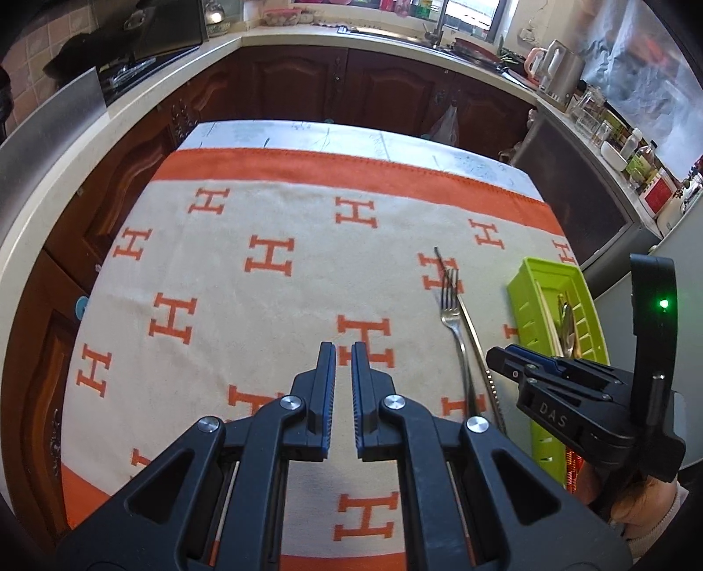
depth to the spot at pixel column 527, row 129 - 786 mm
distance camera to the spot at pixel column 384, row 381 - 91 mm
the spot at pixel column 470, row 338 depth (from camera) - 235 mm
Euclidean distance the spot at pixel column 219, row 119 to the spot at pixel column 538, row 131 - 1098 mm
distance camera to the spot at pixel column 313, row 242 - 269 mm
